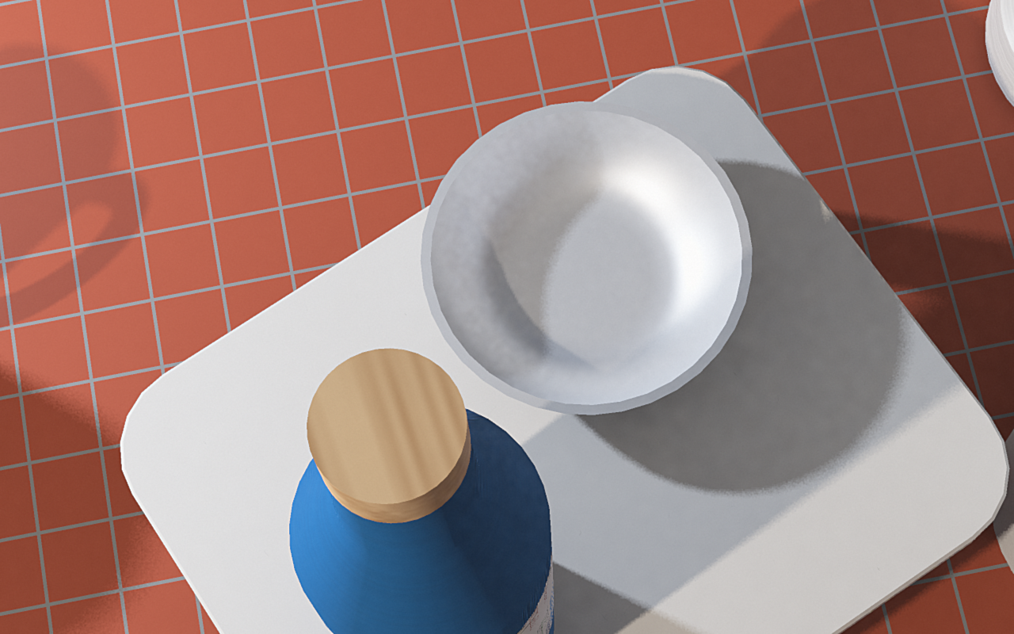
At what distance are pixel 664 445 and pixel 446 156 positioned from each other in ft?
0.559

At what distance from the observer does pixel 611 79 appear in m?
0.757

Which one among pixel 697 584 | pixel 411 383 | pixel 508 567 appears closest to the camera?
pixel 411 383

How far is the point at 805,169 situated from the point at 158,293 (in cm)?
23.2

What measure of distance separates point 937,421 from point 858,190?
0.138 metres

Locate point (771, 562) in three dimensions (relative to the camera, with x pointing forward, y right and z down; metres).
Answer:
(0.616, 0.077, 0.072)

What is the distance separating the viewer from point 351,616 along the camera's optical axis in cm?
46.5

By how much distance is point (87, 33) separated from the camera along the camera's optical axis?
76.9cm

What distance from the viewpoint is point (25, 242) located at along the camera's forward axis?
0.745 metres

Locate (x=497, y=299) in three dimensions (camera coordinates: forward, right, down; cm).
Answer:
(63.7, -0.3, -0.5)

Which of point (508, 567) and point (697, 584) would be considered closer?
point (508, 567)

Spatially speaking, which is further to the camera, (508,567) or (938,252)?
(938,252)

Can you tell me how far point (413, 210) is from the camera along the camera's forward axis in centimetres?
74.4

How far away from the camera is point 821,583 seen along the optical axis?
613 millimetres

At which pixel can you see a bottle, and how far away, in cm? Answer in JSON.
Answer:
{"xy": [417, 509], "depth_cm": 39.7}

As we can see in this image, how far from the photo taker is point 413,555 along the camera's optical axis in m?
0.432

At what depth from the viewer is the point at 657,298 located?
63.7 cm

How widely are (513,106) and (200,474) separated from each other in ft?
0.656
